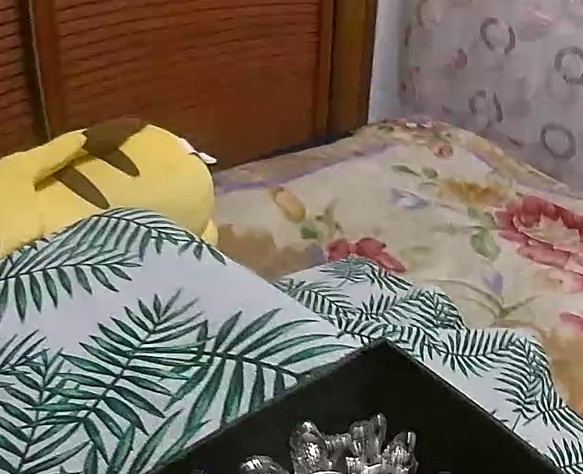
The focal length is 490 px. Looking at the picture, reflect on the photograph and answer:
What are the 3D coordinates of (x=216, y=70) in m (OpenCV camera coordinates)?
(-0.158, -0.362, 1.014)

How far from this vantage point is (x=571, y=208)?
102.4cm

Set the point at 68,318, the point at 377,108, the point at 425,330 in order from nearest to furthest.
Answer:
the point at 68,318, the point at 425,330, the point at 377,108

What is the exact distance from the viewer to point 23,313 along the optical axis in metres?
0.274

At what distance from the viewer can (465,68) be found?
192.0 centimetres

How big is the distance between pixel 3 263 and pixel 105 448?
20.6cm

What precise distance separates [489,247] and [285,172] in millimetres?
410

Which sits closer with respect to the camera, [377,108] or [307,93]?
[307,93]

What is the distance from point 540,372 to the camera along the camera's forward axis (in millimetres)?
545

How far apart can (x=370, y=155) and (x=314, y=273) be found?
1.564 feet

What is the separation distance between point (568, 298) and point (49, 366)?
2.569ft

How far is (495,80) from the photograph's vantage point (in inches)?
72.46

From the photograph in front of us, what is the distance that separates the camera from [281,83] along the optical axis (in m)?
1.161

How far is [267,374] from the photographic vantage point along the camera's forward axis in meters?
0.223

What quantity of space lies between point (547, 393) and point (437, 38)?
1.799 m

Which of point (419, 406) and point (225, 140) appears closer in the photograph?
point (419, 406)

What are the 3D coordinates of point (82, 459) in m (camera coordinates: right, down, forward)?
(-0.092, 0.090, 0.183)

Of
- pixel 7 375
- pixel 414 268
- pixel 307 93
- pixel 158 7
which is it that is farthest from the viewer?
pixel 307 93

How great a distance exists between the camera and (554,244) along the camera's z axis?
0.898 meters

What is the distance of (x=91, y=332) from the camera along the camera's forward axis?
0.835 ft

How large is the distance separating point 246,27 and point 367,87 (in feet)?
4.044

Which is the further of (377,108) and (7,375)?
(377,108)

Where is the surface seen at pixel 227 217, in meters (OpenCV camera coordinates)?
(-0.104, -0.033, 0.806)
